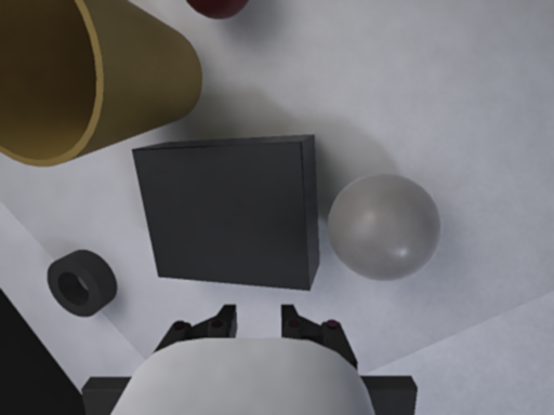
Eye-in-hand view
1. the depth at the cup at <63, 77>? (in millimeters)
180 mm.
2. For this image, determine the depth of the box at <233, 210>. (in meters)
0.185 m.
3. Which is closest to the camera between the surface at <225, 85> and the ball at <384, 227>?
the ball at <384, 227>
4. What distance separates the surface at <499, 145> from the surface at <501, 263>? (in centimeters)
Just about 6.8 cm.
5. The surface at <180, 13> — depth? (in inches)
Approximately 7.7 in.
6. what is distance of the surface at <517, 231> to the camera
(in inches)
I'd say 7.1 in.
